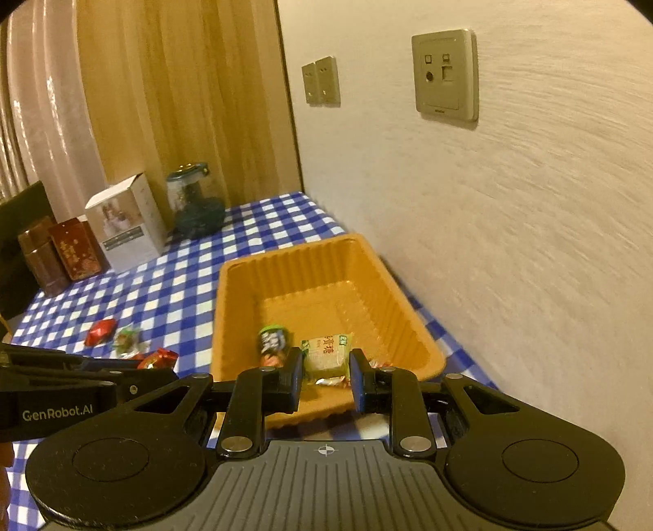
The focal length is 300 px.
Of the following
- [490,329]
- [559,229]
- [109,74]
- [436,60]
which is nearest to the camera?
[559,229]

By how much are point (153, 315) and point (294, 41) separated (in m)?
0.631

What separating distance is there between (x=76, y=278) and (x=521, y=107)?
91.0 centimetres

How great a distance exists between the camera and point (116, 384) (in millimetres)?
101

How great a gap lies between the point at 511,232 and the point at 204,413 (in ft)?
0.829

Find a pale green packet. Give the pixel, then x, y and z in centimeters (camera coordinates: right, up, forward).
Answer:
[326, 353], at (0.1, -3.3, 14.1)

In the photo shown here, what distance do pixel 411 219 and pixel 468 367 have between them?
0.194 meters

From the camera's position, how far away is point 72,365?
14.4cm

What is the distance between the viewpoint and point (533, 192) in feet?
0.608

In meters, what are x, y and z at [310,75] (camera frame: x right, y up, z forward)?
(-0.028, 0.406, 0.501)

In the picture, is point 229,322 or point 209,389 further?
point 229,322

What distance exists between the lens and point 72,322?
47.8 centimetres

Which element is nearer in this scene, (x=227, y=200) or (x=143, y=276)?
(x=143, y=276)

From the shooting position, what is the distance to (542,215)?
0.183 metres

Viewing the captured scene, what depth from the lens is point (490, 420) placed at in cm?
6.1

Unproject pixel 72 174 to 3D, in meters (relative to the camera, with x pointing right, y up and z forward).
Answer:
(-1.346, 0.576, 1.134)

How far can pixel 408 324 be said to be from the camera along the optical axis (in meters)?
0.298

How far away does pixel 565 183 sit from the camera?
0.503 ft
